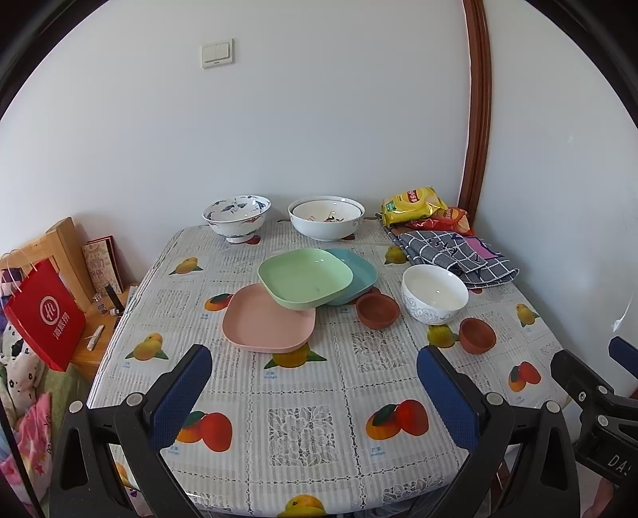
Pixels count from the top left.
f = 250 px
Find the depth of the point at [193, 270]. 510 millimetres
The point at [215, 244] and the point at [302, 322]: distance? 367 millimetres
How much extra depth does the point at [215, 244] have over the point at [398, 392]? 315 millimetres
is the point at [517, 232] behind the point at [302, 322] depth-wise yep
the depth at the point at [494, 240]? 659 millimetres
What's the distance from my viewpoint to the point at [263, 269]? 423 millimetres
